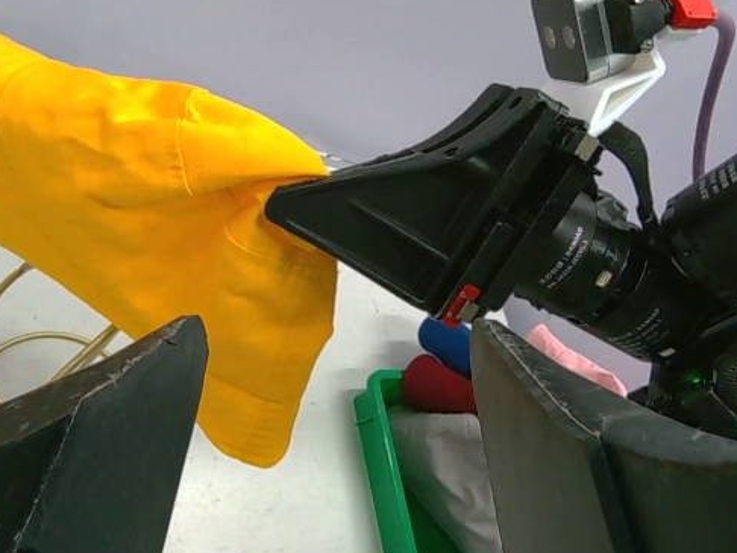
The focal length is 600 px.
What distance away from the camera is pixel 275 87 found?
791 mm

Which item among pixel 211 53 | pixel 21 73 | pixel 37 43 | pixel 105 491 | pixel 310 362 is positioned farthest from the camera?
pixel 211 53

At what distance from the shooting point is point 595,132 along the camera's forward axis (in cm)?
24.1

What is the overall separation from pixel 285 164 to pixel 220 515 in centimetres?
44.1

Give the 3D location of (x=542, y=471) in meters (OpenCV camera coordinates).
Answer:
(0.026, 0.030, 0.091)

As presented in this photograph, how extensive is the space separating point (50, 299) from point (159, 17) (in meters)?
0.33

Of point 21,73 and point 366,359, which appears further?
point 366,359

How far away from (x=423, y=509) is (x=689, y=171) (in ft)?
1.95

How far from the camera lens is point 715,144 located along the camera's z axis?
82.3 centimetres

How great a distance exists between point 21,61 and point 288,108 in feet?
2.03

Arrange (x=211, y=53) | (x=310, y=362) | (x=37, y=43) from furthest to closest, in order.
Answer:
(x=211, y=53) > (x=37, y=43) > (x=310, y=362)

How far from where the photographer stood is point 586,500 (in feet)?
0.24

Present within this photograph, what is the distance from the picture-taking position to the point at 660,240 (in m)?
0.27

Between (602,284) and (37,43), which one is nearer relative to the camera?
(602,284)

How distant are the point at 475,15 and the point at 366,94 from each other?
182 millimetres

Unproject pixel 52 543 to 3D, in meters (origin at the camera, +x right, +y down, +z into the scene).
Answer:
(-0.042, 0.035, 0.078)

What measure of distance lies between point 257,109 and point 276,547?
55.7cm

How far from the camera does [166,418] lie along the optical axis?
0.12 m

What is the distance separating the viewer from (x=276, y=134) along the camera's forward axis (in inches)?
9.65

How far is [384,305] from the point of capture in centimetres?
83.4

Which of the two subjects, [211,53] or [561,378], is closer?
[561,378]

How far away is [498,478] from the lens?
0.12 m

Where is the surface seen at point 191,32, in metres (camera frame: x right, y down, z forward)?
(-0.205, -0.283, 0.677)
